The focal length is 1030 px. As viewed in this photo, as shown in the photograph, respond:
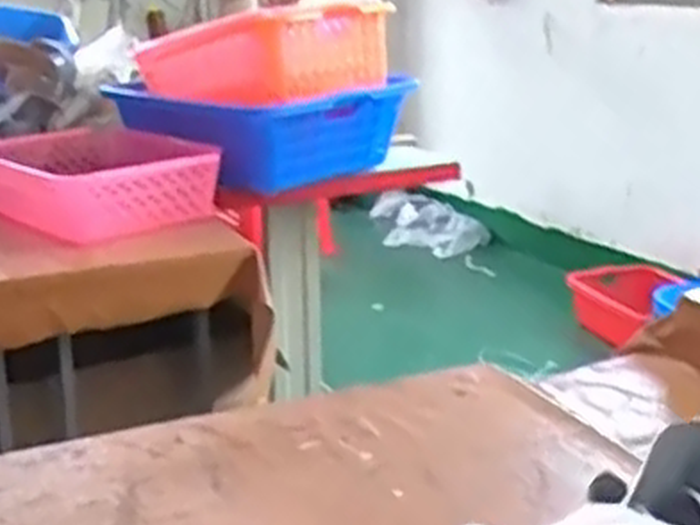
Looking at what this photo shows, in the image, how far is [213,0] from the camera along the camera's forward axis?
216.9cm

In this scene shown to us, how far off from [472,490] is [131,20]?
6.120 ft

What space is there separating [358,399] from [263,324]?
62.4 centimetres

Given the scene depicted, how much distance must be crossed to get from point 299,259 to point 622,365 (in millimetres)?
890

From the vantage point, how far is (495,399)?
1.058 metres

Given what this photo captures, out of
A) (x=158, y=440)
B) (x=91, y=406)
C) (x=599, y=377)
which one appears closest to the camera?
(x=158, y=440)

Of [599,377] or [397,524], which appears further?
[599,377]

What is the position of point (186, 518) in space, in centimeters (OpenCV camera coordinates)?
(-13.1, 20.6, 82.5)

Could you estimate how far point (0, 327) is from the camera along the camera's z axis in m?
1.418

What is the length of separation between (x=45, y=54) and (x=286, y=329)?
2.356ft

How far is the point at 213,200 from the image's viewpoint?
5.508 ft

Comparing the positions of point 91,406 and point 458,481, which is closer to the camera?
point 458,481

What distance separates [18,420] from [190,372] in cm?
28.8

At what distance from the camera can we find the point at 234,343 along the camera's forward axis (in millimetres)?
1643

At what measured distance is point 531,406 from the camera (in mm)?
1054

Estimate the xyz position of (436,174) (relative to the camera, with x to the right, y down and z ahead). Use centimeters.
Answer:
(15.2, -15.5, 181.6)

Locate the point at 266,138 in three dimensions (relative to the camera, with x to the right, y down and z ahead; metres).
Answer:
(-0.132, -0.197, 1.633)

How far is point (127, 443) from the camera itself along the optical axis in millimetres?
972

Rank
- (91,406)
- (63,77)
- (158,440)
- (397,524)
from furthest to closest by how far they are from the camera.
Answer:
1. (63,77)
2. (91,406)
3. (158,440)
4. (397,524)

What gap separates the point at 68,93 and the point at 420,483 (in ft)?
4.296

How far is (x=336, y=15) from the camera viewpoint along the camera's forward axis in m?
1.639

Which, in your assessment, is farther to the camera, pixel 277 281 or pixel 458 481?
pixel 277 281

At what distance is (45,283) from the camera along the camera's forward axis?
142.6 centimetres
